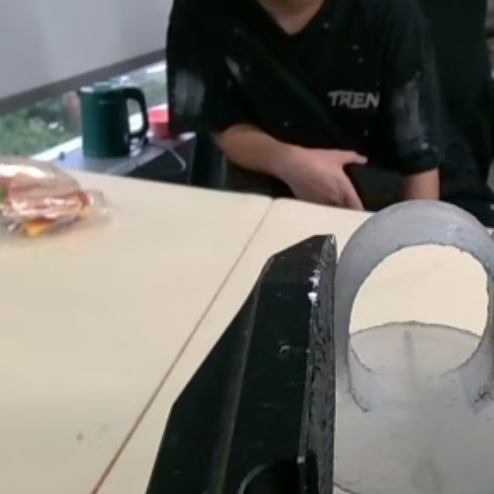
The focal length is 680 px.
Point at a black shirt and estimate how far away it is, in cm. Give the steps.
Pixel: (314, 79)
Edges: (169, 23), (433, 76)
Span in the image = sqrt((433 - 169)**2 + (76 - 23)**2) = 269 px
True span ~ 42.1 cm
Depth = focal length * true span / span in the image = 680 * 42.1 / 269 = 106.4 cm
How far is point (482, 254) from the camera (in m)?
0.105
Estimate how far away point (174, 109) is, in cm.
108.9
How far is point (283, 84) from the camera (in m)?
1.033
